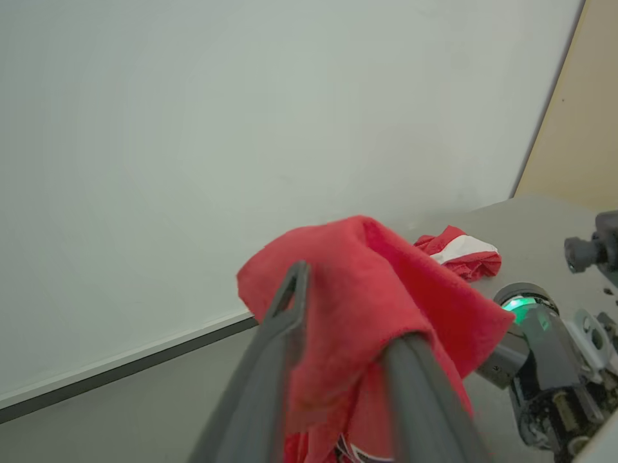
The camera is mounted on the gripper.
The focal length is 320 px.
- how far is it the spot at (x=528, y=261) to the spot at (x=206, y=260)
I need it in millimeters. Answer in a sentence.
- In the real scene, the spot at (x=528, y=261) and the spot at (x=206, y=260) are separated by 712 mm, point to point.
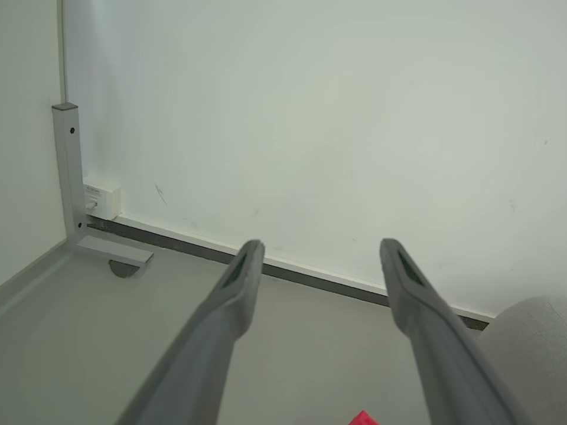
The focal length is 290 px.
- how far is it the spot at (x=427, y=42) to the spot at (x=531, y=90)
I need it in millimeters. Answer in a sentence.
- In the real scene, the spot at (x=427, y=42) and the spot at (x=531, y=90) are separated by 258 mm, point to point.
